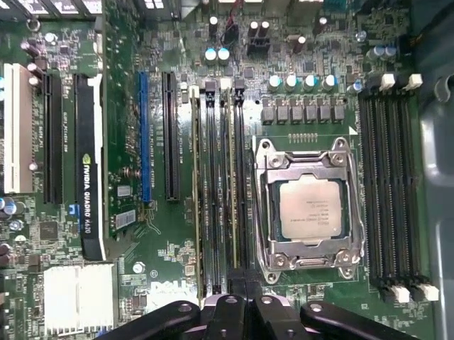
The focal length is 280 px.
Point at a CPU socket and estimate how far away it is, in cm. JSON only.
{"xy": [310, 208], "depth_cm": 19.6}
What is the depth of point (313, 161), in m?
0.201
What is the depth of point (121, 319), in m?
0.193
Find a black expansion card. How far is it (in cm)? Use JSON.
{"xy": [89, 171], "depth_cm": 12.9}
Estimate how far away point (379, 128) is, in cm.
20.5
